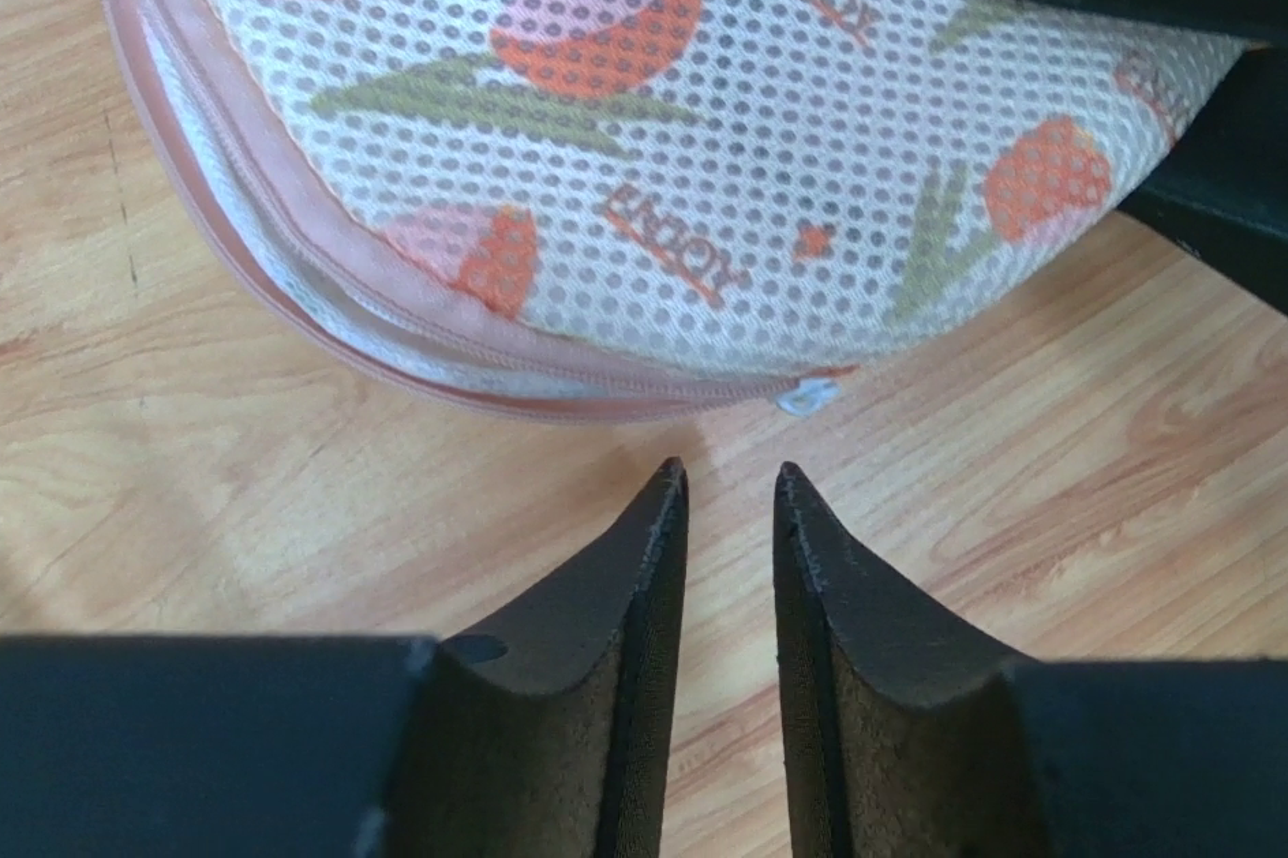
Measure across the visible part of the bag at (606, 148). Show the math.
True size ≈ 15.2 cm
Opposite edges: (158, 148), (1167, 148)
Size in the image = 1167 - 158 = 1009 px
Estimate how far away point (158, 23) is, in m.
0.115
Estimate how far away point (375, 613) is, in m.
0.174
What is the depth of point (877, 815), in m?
0.056
